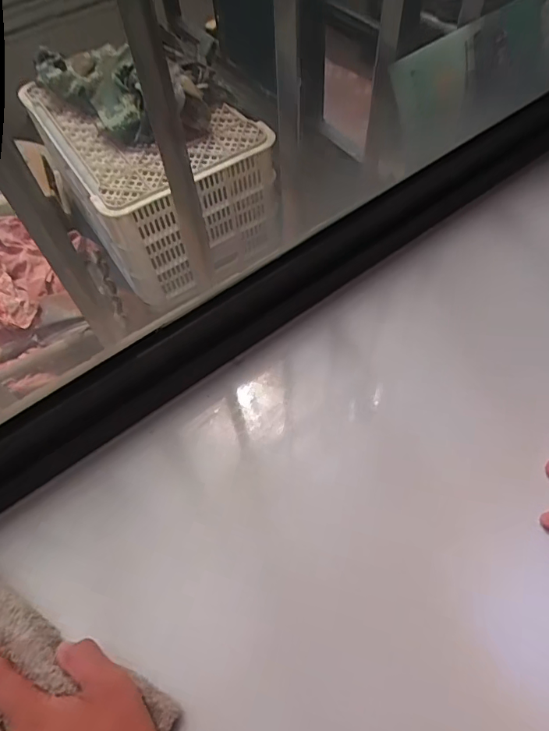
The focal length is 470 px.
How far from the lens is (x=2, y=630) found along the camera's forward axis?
0.32 m

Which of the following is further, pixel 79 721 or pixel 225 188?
pixel 225 188

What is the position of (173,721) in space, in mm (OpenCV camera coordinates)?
(-65, 228, 303)

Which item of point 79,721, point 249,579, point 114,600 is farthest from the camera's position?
point 249,579

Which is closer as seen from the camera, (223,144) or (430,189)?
(430,189)

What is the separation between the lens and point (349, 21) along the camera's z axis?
0.96 metres

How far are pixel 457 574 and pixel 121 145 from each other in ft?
3.65

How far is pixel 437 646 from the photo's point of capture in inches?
16.01

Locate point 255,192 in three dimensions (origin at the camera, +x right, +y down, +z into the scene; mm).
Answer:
(-48, -438, 1194)

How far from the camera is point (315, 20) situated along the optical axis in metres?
0.92

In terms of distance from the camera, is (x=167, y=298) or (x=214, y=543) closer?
(x=214, y=543)

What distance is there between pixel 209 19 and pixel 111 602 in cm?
171.9

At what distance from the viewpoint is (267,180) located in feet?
3.95

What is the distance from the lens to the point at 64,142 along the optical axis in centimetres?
115.1

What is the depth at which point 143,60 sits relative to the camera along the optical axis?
1.136ft

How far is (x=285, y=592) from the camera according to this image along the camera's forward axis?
0.42m

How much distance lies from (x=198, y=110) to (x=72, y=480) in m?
0.99

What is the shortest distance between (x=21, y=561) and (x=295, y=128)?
3.494ft

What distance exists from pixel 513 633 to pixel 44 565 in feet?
1.26

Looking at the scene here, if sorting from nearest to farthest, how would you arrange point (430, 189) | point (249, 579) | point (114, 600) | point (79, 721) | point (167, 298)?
point (79, 721) < point (114, 600) < point (249, 579) < point (430, 189) < point (167, 298)

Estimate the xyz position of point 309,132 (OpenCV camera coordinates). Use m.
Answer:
(0.085, -0.559, 1.136)

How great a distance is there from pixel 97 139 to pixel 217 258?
40.4 cm

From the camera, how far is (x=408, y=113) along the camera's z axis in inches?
23.22
